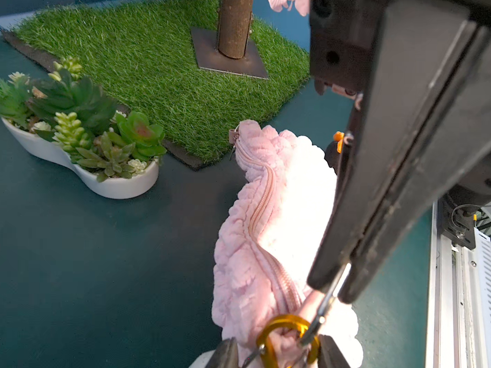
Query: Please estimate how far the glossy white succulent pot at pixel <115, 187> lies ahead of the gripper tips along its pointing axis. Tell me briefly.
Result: 0.157 meters along the approach axis.
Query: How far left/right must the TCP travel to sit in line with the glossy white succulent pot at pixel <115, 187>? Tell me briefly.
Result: Estimate: 0.167 meters to the left.
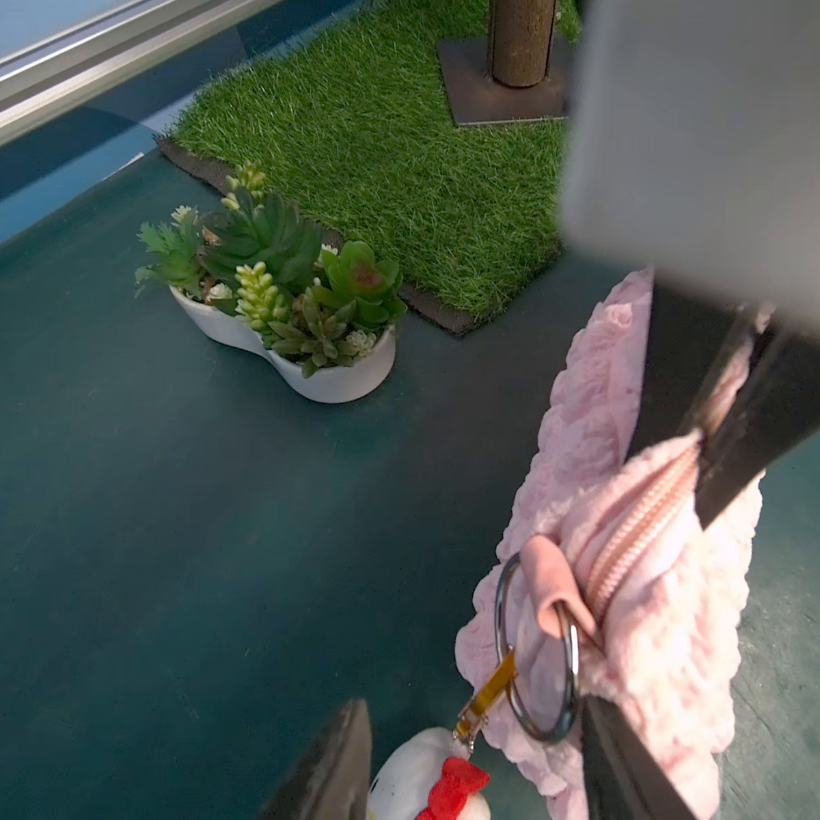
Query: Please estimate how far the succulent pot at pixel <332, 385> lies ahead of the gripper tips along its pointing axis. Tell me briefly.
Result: 0.193 meters along the approach axis.
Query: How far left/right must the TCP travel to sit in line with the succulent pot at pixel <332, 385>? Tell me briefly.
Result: Estimate: 0.086 meters to the left.
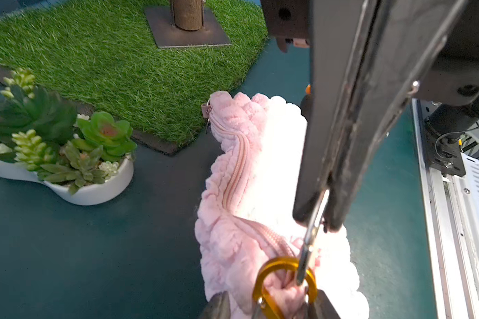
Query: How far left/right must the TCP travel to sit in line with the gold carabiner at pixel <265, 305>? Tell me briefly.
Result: Estimate: 0.002 meters to the left.
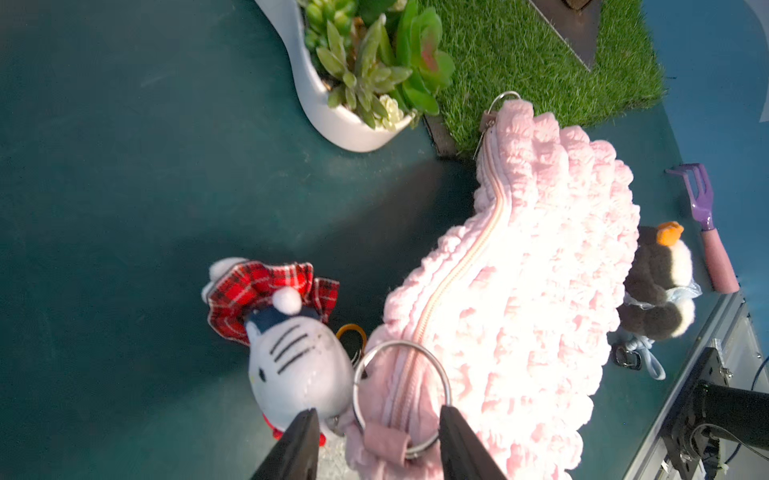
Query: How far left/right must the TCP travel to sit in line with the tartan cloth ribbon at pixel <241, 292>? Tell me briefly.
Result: Estimate: 0.061 meters to the left.
